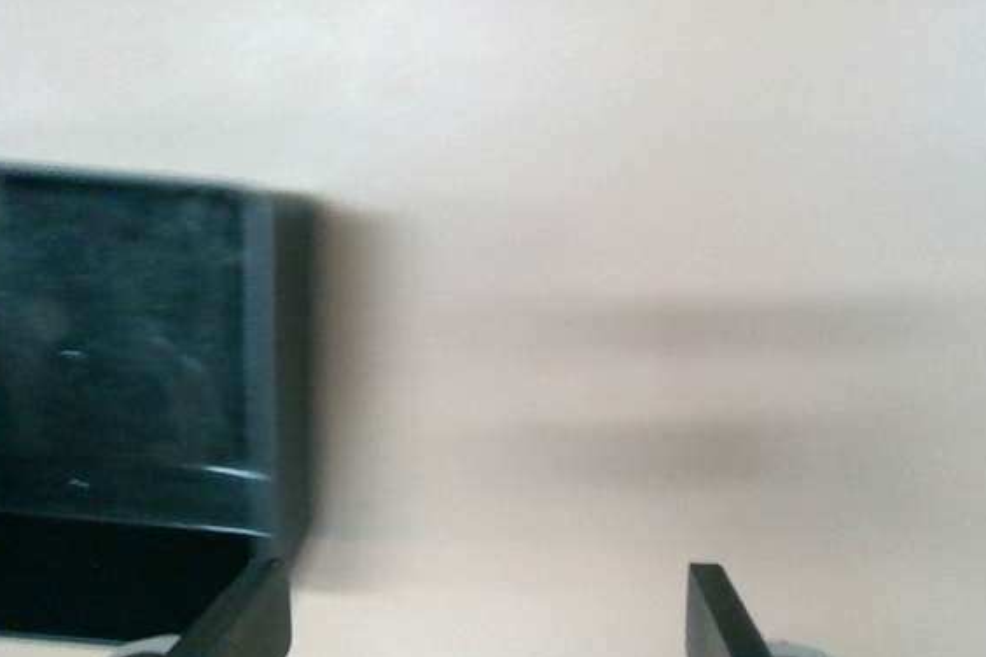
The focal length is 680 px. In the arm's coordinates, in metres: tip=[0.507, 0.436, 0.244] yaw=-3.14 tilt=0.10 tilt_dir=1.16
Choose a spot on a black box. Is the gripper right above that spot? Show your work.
Black box: at (145, 303)
Spot straight below the gripper: (535, 347)
Gap right in the image ≈ -0.231 m
Gap up in the image ≈ 0.028 m
Image right, in the arm's axes = (cos(yaw), sin(yaw)) = (cos(-3.14), sin(-3.14)) = (-1.000, -0.002)
Image up, in the arm's axes = (-sin(yaw), cos(yaw)) = (0.002, -1.000)
Move = gap right * image right + gap up * image up = -0.231 * (-1.000, -0.002) + 0.028 * (0.002, -1.000) = (0.231, -0.028) m
New position = tip + move = (0.507, 0.436) + (0.231, -0.028) = (0.738, 0.408) m
Distance to move = sqrt(0.231^2 + (-0.028)^2) = 0.233 m
Lined up (within 0.02 m)? 0.233 >= 0.02, so no
